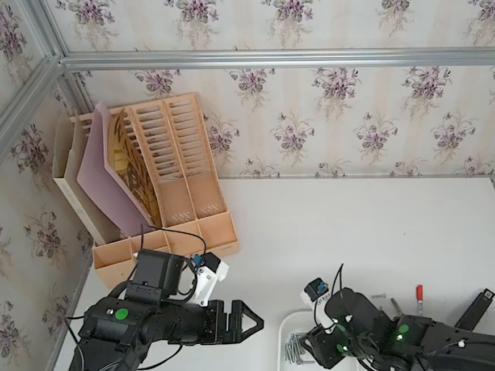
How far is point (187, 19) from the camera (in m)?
0.93
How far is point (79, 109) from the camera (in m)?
1.03
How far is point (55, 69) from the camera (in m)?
0.93
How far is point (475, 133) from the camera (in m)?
1.17
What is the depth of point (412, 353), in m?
0.57
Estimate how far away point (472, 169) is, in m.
1.27
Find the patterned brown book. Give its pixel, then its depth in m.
(128, 161), 0.994 m
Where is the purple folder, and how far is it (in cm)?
(97, 178), 85.6 cm
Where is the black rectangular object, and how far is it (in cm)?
(471, 317), 94.7 cm
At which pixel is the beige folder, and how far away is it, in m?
(68, 156), 0.842 m
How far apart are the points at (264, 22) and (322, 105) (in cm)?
25.9
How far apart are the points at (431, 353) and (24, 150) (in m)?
0.88
